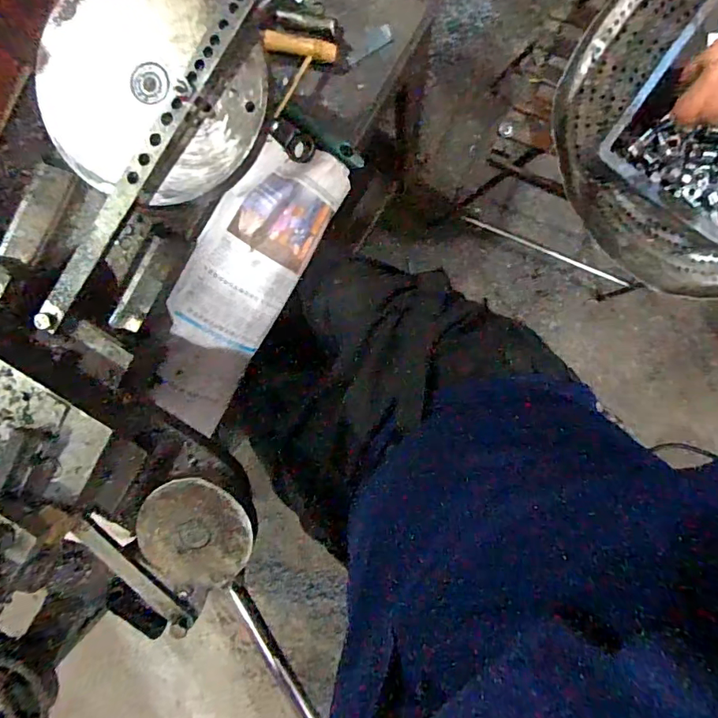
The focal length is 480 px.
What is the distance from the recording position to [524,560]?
1.368 ft

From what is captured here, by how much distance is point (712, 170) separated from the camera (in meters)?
0.49

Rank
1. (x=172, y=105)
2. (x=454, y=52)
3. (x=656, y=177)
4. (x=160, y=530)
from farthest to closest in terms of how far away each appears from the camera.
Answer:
1. (x=454, y=52)
2. (x=656, y=177)
3. (x=160, y=530)
4. (x=172, y=105)

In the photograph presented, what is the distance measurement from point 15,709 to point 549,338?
128.3 cm

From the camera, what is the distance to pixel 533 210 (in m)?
1.16

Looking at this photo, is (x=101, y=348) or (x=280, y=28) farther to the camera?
(x=280, y=28)

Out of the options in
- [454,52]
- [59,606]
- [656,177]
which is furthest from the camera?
[454,52]

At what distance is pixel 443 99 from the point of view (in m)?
1.19

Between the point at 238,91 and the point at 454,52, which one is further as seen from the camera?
the point at 454,52

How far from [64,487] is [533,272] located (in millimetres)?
1149

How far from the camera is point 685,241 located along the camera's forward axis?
0.56 m

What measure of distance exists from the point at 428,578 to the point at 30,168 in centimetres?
51.3

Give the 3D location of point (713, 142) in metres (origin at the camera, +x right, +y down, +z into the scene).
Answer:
(0.363, -0.222, 0.487)

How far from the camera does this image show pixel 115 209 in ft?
1.29

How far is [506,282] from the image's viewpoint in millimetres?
1252

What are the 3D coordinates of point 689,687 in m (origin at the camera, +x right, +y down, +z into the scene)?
(0.215, 0.214, 0.312)

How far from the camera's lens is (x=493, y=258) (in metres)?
1.23

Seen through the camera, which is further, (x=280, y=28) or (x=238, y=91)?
(x=280, y=28)

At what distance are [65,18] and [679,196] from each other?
588 mm

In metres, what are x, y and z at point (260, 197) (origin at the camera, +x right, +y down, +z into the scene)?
(-0.102, -0.168, 0.494)

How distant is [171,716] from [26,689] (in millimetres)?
1161

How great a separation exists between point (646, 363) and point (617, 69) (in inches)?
35.72

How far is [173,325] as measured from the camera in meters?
0.53
